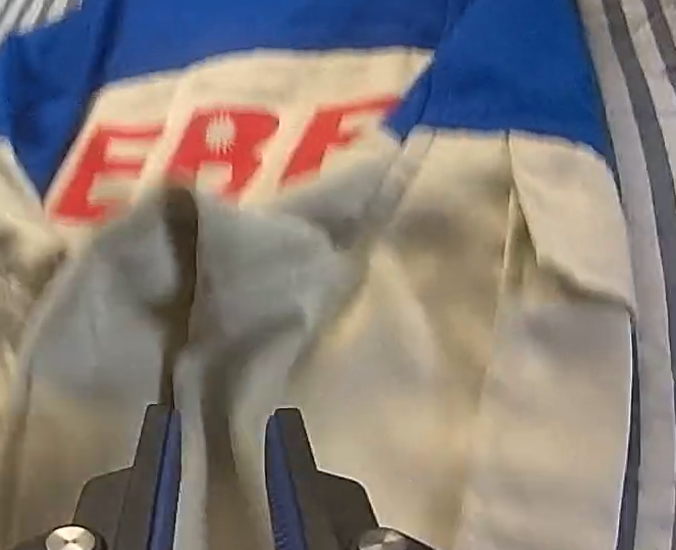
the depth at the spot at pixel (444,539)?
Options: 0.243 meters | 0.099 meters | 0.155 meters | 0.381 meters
0.155 meters
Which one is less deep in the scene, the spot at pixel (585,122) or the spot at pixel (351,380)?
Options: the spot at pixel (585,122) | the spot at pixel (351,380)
the spot at pixel (351,380)
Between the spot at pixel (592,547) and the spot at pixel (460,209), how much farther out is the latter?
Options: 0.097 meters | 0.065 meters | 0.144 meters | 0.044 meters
0.044 meters
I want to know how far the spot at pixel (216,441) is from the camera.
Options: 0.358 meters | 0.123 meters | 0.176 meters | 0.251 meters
0.176 meters
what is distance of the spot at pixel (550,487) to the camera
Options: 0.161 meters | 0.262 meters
0.161 meters
